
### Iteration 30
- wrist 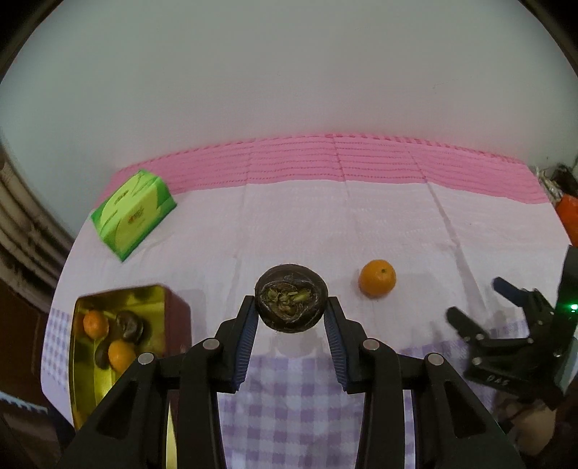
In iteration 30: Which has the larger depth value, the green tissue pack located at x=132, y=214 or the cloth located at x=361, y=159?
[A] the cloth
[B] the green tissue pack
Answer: A

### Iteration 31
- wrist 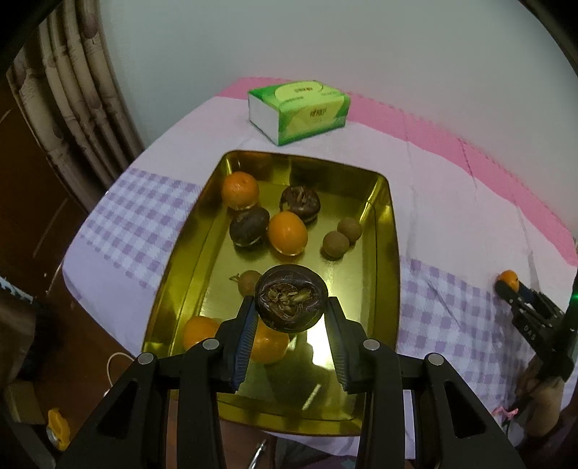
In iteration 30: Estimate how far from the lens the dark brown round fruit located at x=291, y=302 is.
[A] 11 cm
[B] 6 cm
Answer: A
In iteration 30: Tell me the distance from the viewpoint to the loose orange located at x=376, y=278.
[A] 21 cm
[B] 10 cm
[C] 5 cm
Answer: A

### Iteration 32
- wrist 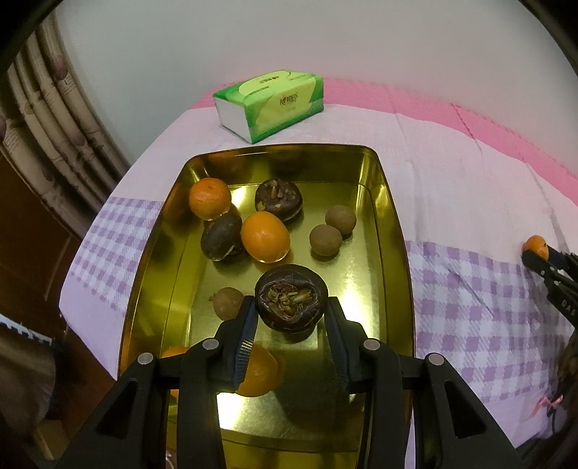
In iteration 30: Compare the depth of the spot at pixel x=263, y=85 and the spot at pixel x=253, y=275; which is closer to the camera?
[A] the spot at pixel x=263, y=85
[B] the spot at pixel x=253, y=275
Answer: B
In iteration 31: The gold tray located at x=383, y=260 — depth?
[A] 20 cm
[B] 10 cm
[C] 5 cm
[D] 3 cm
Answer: A
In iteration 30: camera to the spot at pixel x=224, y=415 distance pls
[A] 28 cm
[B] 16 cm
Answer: B
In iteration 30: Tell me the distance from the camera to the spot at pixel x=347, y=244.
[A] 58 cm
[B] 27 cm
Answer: B
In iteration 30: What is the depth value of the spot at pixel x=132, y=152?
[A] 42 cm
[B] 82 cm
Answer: A
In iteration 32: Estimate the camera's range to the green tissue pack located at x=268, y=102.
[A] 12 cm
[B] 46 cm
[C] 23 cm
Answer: C
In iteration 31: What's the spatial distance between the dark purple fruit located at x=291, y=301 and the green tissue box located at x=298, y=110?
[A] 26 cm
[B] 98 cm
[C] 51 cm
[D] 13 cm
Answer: A
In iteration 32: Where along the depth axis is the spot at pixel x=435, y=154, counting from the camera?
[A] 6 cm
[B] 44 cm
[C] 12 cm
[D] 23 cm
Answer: D
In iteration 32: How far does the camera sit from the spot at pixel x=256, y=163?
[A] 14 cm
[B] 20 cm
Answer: B
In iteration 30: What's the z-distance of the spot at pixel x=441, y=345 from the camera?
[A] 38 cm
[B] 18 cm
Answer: B
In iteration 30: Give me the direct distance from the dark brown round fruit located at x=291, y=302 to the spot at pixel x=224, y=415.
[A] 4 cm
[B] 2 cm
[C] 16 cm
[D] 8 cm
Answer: C
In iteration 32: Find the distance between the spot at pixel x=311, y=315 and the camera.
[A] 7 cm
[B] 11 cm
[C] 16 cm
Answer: B
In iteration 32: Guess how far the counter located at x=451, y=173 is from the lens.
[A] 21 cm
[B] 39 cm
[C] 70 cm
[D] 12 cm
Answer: A
